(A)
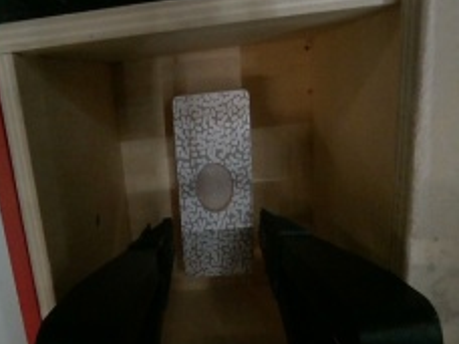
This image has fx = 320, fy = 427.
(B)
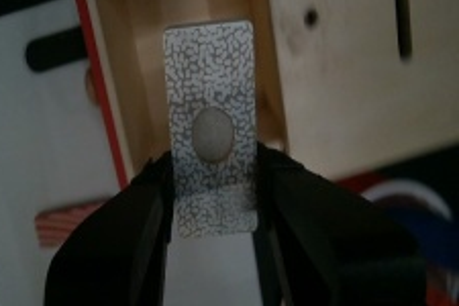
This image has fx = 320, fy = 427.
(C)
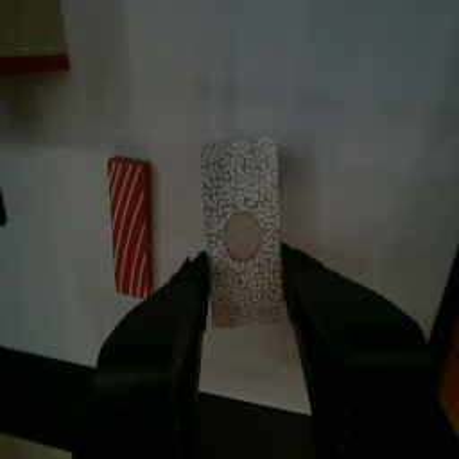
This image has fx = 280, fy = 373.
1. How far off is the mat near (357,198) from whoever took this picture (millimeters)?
About 171 mm.
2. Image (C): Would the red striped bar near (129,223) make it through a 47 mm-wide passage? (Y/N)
Y.
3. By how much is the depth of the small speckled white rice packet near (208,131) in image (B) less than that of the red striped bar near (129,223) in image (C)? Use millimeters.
64 mm.
